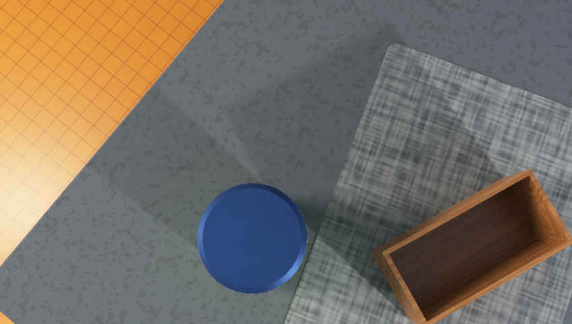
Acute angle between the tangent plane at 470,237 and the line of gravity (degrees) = 90
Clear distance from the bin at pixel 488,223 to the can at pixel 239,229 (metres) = 0.057
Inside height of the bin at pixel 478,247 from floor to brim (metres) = 0.056
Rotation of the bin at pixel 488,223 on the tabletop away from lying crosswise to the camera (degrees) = 29
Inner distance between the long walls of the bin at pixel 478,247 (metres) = 0.056
